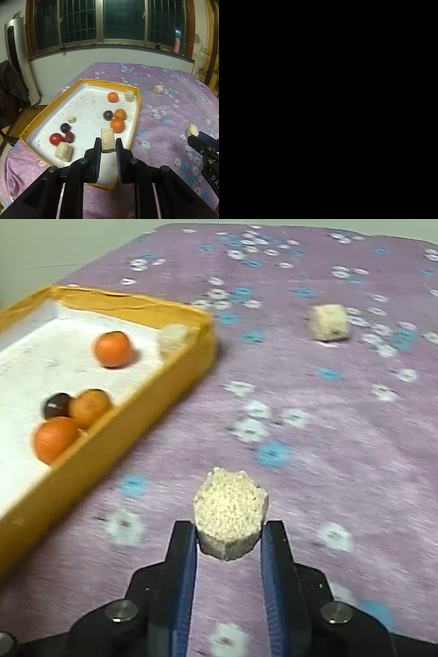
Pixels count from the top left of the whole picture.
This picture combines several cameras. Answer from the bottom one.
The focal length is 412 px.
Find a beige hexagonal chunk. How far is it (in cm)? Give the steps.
Position in the image: (230, 513)
Endpoints: (219, 559), (237, 471)
Apparent size = sqrt((237 - 219)^2 + (559 - 471)^2) = 90 px
Physical size ≈ 2.8 cm
Depth = focal length * physical size / apparent size = 412 * 2.8 / 90 = 12.8 cm
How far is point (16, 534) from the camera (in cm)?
19.5
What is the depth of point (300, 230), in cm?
64.0
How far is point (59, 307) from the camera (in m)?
0.42
